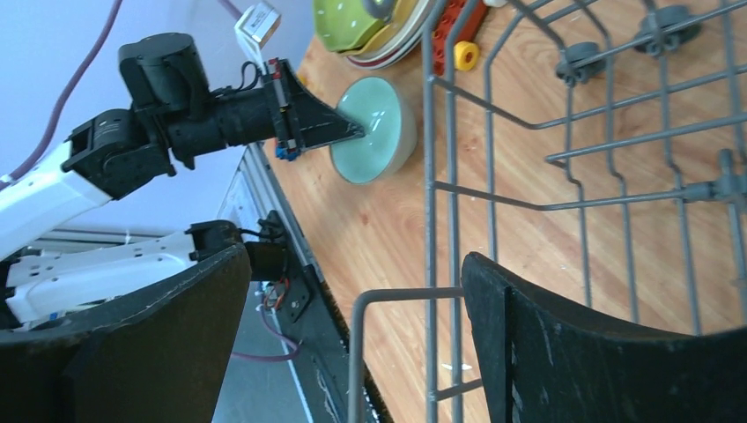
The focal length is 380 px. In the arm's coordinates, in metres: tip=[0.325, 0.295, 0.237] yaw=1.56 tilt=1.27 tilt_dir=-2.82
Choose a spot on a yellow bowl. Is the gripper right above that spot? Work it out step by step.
Yellow bowl: pixel (395, 25)
Going straight down, the gripper lands at: (570, 276)
Error right in the picture ≈ -0.119 m
Error up in the picture ≈ 0.268 m
Picture right, in the arm's axes = (cos(yaw), sin(yaw)) = (cos(1.56), sin(1.56)) = (0.011, 1.000)
Picture up, in the arm's axes = (-sin(yaw), cos(yaw)) = (-1.000, 0.011)
Move = error right · picture right + error up · picture up = -0.119 · (0.011, 1.000) + 0.268 · (-1.000, 0.011) = (-0.269, -0.116) m
Target = tip + move = (0.325, 0.295) + (-0.269, -0.116) = (0.056, 0.179) m
Length of the move = √((-0.269)² + (-0.116)²) = 0.293 m
Lined up (within 0.02 m)? 0.293 ≥ 0.02, so no
